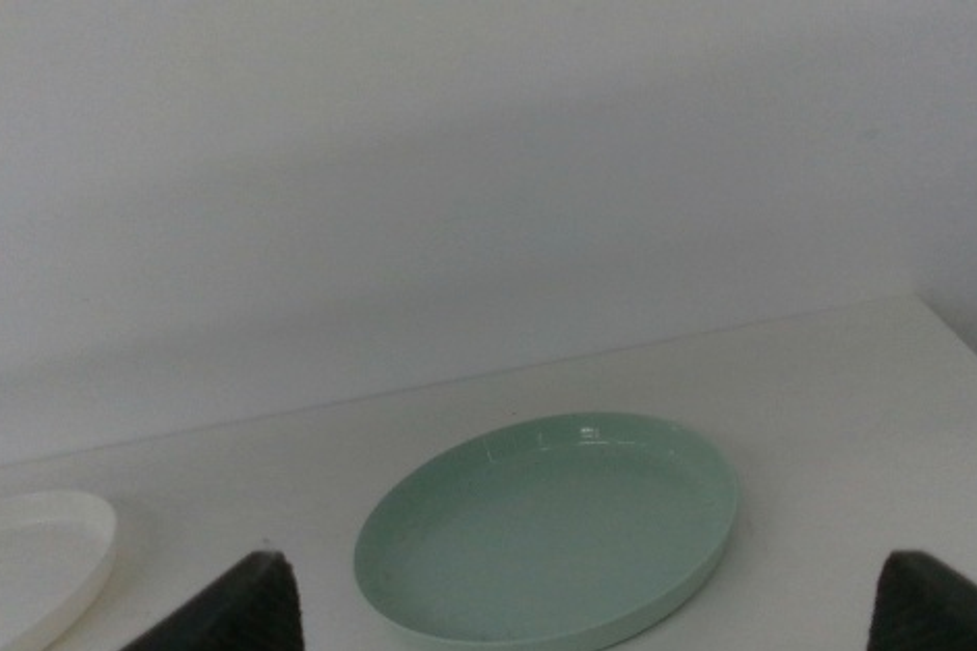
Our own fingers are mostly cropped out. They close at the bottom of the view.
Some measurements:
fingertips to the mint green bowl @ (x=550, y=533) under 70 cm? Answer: Yes.
